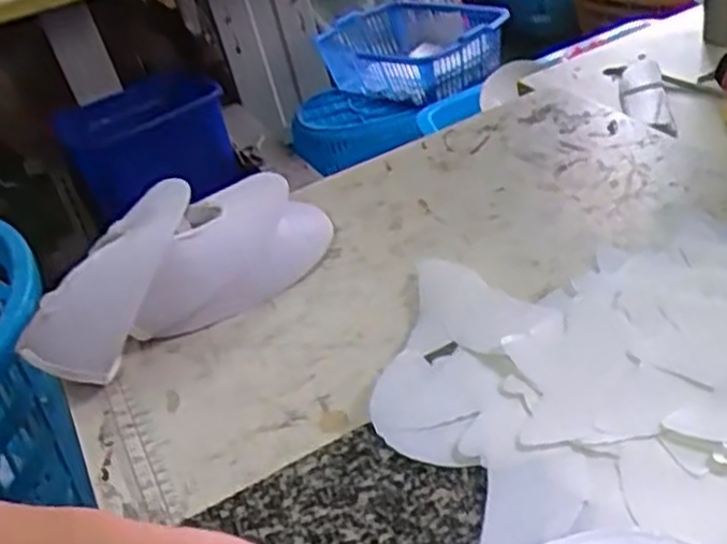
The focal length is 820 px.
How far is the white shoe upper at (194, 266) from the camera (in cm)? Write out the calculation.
Edges: (22, 356), (311, 204)
True span ≈ 24.4 cm
Apparent span = sqrt((311 - 22)^2 + (356 - 204)^2) = 327 px
Depth = focal length * true span / apparent span = 820 * 24.4 / 327 = 61.2 cm
